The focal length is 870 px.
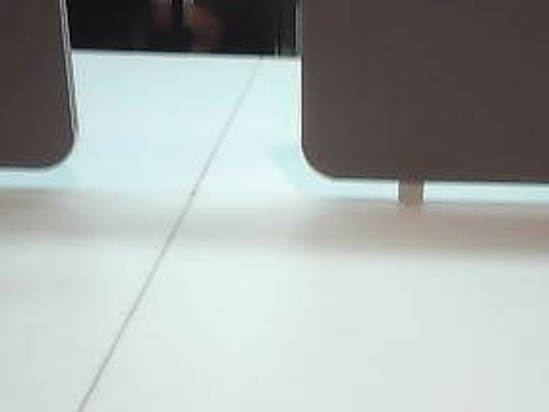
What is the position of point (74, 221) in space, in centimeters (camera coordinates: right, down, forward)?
(-16.3, 1.3, 75.1)

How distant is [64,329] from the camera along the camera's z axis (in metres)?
0.565

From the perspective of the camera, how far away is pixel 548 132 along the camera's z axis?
0.757 metres

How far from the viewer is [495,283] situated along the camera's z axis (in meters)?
0.624

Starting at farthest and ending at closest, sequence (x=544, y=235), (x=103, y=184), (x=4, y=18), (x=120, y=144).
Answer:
1. (x=120, y=144)
2. (x=103, y=184)
3. (x=4, y=18)
4. (x=544, y=235)

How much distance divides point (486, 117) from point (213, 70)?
2.251 ft

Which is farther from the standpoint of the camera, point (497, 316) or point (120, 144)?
point (120, 144)

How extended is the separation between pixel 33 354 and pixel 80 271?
0.406 ft

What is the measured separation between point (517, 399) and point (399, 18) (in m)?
0.373

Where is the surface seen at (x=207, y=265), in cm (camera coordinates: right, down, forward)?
(-4.9, 4.5, 66.1)

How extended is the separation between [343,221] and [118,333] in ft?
0.823

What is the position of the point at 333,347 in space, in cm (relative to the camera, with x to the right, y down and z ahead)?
(3.6, 8.7, 53.8)

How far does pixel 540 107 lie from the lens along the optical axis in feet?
2.461

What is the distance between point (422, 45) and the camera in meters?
0.741

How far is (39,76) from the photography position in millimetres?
780

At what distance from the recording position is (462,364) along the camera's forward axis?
0.513 meters

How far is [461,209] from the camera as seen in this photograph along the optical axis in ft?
2.551

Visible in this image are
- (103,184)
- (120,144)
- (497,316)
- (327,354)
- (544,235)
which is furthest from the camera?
(120,144)

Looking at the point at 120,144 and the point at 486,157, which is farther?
the point at 120,144

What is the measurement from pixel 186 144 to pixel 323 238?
1.042 feet

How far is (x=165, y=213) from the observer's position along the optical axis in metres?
0.770

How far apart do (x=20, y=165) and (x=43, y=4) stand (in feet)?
0.465

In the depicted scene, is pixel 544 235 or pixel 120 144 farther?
pixel 120 144
